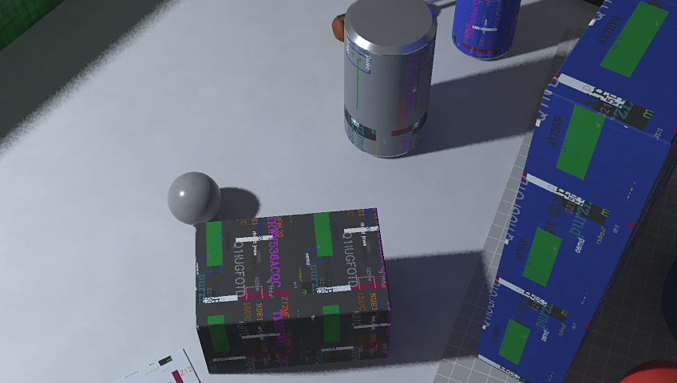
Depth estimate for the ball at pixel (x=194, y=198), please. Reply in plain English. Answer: Its depth is about 66.2 cm.
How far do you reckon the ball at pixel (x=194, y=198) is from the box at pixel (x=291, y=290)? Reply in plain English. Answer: Approximately 12.6 cm.
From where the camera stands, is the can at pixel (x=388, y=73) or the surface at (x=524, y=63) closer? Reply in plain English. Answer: The can at pixel (x=388, y=73) is closer to the camera.
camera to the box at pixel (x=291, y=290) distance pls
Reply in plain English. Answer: That's 57.9 cm.
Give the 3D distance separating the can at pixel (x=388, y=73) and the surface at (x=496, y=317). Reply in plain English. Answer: Close to 18.9 cm.
